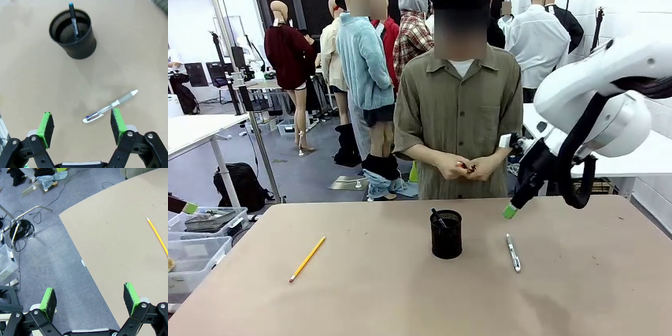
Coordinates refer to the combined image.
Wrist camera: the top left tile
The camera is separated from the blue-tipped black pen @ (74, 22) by 227 mm.
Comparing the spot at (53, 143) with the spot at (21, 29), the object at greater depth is the spot at (21, 29).
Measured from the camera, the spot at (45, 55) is 326 mm away.
